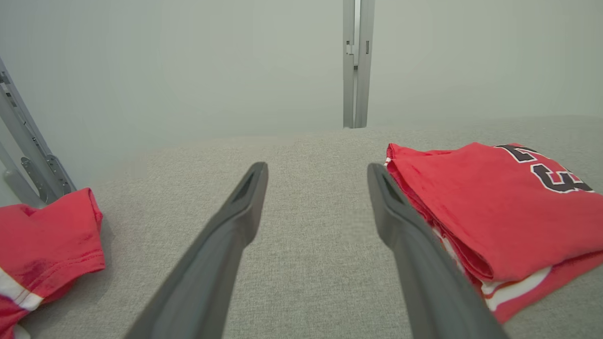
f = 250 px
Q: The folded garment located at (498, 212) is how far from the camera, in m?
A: Around 0.219 meters.
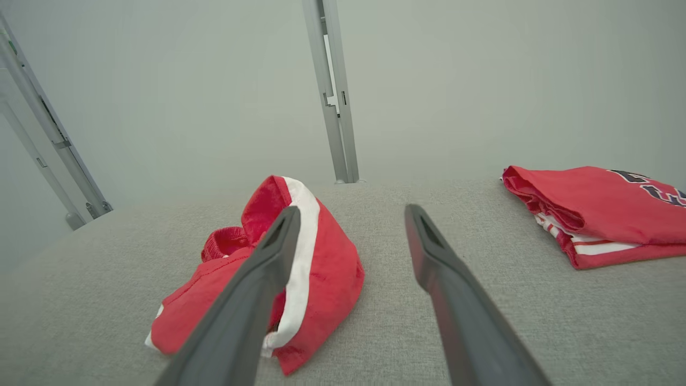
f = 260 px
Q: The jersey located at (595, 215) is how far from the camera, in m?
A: Around 0.260 meters.
